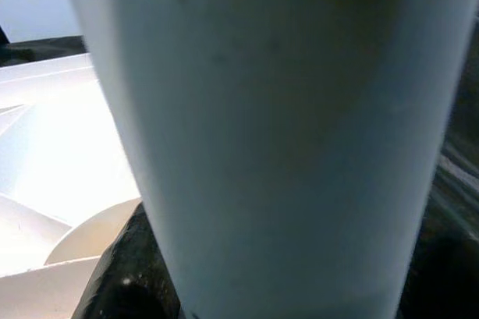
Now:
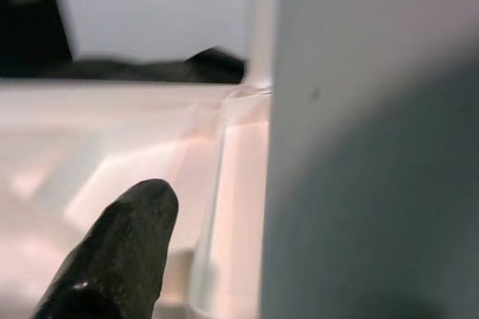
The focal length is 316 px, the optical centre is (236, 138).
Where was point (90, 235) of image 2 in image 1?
on the gripper
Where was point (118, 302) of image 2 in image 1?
on the gripper
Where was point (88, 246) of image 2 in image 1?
on the gripper
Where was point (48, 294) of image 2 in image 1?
on the gripper
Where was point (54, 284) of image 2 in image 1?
on the gripper
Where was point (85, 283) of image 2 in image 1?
on the gripper
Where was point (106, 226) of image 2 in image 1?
on the gripper
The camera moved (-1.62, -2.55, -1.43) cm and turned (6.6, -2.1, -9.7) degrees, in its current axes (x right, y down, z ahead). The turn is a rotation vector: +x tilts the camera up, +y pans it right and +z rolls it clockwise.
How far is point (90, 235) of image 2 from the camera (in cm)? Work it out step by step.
Match in image 1: it moves with the camera, so can't triangulate
Depth by eye: about 7.1 cm
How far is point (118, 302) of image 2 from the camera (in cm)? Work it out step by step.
Match in image 1: it moves with the camera, so can't triangulate
Depth by eye: about 6.0 cm
